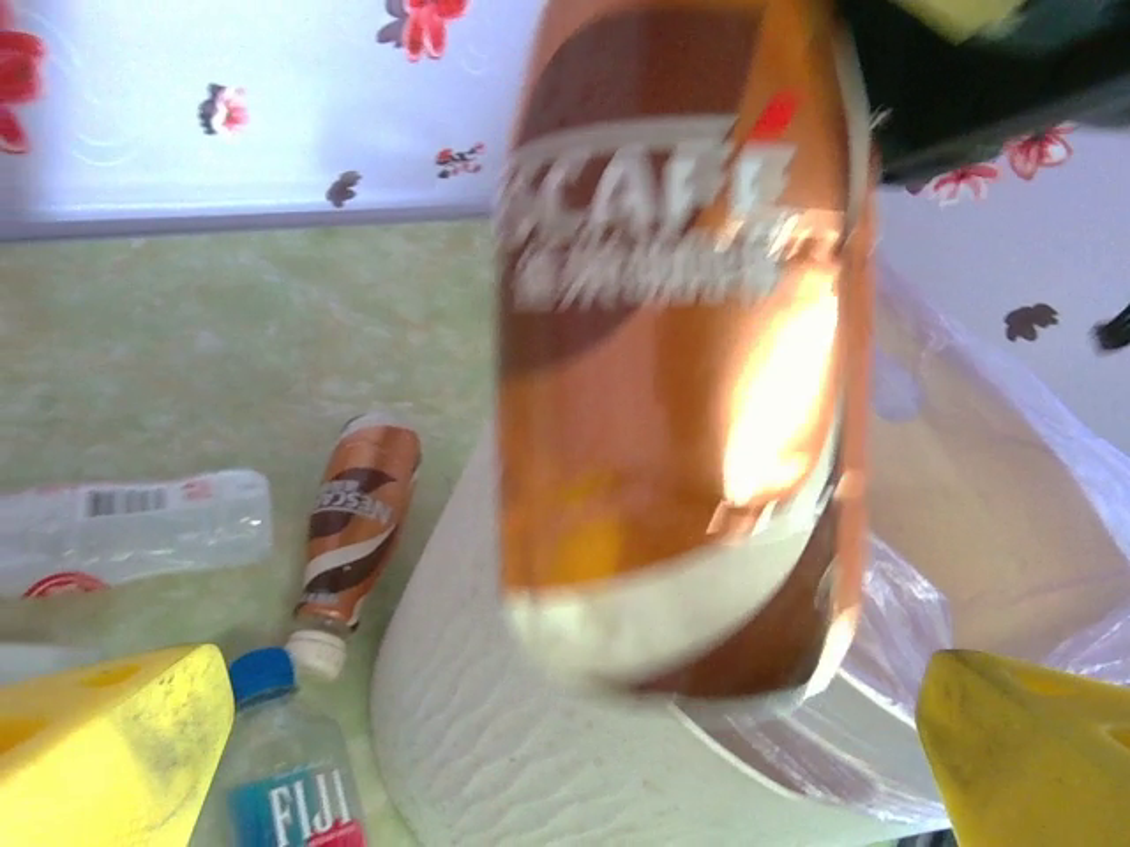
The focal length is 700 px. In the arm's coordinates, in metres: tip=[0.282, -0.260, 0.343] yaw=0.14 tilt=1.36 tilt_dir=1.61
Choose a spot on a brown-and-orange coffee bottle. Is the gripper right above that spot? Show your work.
Brown-and-orange coffee bottle: at (684, 239)
Spot straight below the gripper: (573, 639)
Error right in the image ≈ -0.008 m (as if seen from straight overhead; perspective puts the point's pixel right of the landing spot)
Error up in the image ≈ 0.027 m
Image right, in the arm's axes = (cos(yaw), sin(yaw)) = (cos(0.14), sin(0.14)) = (0.990, 0.140)
Image up, in the arm's axes = (-sin(yaw), cos(yaw)) = (-0.140, 0.990)
Move = error right × image right + error up × image up = -0.008 × (0.990, 0.140) + 0.027 × (-0.140, 0.990) = (-0.012, 0.026) m
New position = tip + move = (0.282, -0.260) + (-0.012, 0.026) = (0.270, -0.234) m
Distance to move = √((-0.012)² + 0.026²) = 0.029 m
Lined up (within 0.02 m)? 0.029 ≥ 0.02, so no
